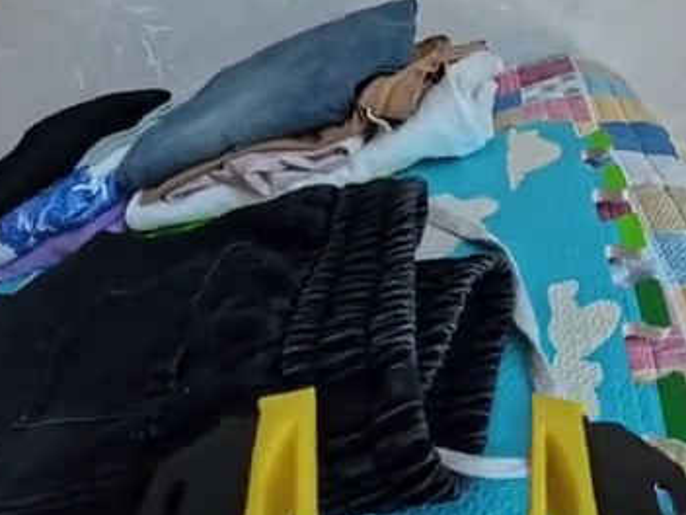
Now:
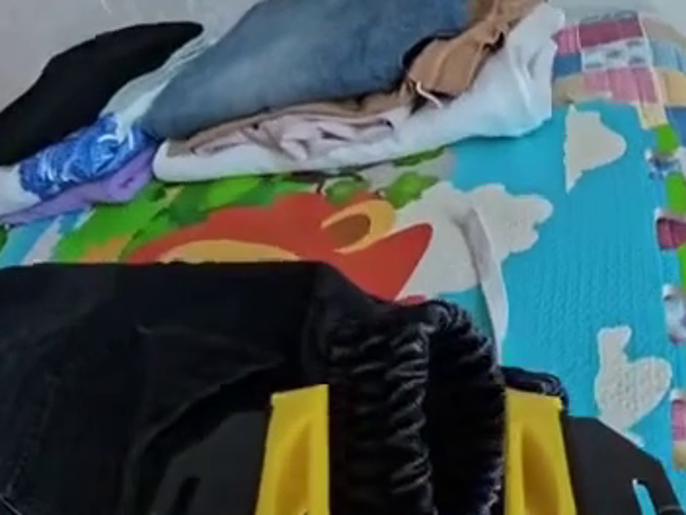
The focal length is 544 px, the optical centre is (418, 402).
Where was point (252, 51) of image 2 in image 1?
[217, 105]
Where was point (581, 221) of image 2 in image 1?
[525, 210]
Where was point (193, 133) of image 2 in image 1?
[163, 180]
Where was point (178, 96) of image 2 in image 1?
[148, 147]
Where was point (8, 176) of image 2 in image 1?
out of view
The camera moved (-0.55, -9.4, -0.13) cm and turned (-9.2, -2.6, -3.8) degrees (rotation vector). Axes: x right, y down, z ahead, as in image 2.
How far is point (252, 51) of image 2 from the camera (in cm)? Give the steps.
Match in image 1: (217, 105)
Lens distortion: too large to triangulate
Estimated depth ≈ 67.8 cm
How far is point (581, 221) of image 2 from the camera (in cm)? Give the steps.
Match in image 1: (525, 210)
Lens distortion: too large to triangulate
Estimated depth ≈ 47.6 cm
